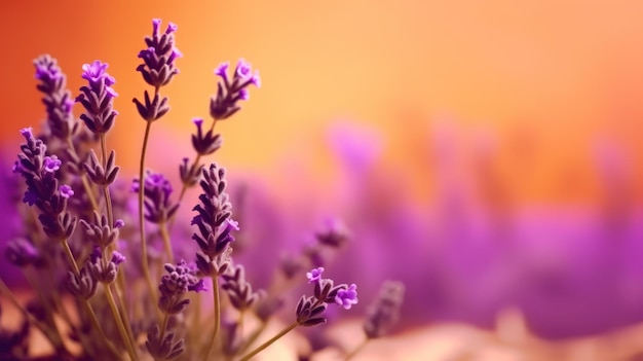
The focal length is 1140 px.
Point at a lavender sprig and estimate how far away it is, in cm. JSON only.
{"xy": [153, 107], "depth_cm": 52.1}
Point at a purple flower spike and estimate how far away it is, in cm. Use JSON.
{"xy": [159, 56], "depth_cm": 51.7}
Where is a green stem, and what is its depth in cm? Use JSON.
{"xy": [143, 216], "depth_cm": 54.9}
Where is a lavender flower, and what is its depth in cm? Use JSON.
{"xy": [214, 222], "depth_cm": 50.4}
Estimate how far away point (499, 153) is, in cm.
68.3
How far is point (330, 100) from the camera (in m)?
0.697
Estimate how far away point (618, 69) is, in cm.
66.9
